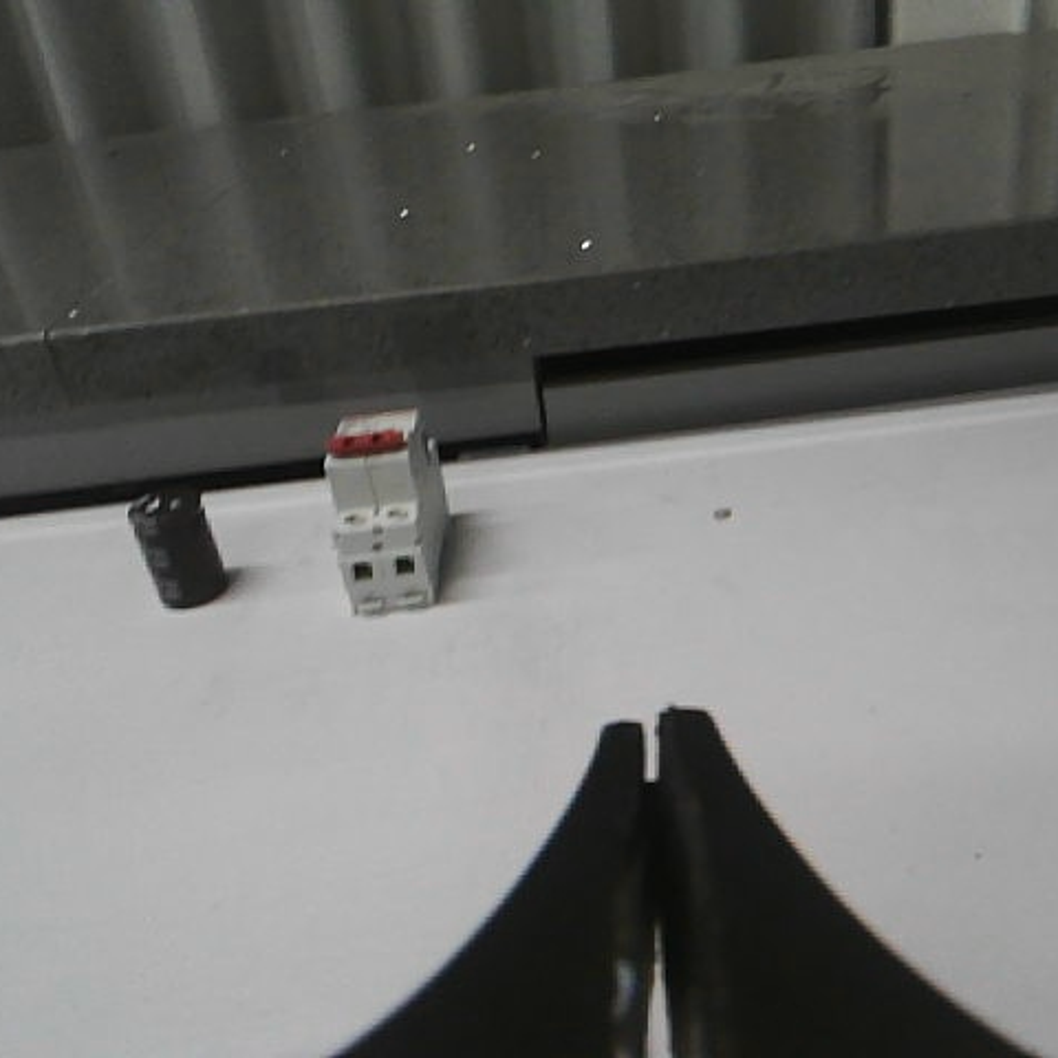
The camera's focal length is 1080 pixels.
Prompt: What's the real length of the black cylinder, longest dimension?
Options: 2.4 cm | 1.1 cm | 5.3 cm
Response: 5.3 cm

